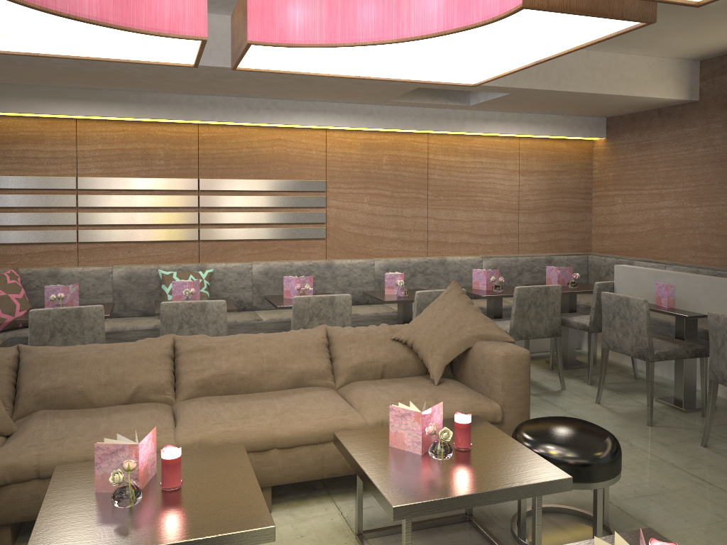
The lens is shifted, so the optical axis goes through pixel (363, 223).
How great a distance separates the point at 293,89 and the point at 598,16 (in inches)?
120

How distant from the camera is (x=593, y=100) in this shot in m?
5.11

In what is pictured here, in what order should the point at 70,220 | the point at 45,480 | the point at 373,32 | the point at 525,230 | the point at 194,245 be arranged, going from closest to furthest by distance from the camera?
the point at 373,32
the point at 45,480
the point at 70,220
the point at 194,245
the point at 525,230

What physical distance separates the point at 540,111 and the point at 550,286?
6.56 ft

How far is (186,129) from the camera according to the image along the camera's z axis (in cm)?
506

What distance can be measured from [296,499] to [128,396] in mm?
903

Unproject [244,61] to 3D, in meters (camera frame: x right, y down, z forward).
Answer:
(-0.48, -0.65, 2.51)

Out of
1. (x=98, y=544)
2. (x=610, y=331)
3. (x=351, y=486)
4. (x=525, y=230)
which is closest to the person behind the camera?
(x=98, y=544)

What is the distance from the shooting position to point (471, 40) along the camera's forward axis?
7.13 feet

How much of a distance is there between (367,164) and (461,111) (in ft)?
3.19

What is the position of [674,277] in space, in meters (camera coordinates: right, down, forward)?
(2.04, 0.35, 4.11)

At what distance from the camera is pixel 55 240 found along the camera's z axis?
4762mm

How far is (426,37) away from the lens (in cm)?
210

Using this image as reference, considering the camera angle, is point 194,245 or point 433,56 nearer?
point 433,56

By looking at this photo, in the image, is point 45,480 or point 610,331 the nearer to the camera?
point 45,480

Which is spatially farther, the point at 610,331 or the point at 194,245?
the point at 194,245

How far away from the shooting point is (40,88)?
4.54 metres

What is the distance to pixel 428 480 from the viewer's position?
6.88ft

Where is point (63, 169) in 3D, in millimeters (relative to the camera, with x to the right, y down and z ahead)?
(-2284, -405, 4779)

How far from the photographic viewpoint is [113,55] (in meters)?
2.42

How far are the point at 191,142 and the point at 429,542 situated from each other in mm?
3628

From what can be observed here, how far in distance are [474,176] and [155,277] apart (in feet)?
9.78

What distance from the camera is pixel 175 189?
16.5 ft
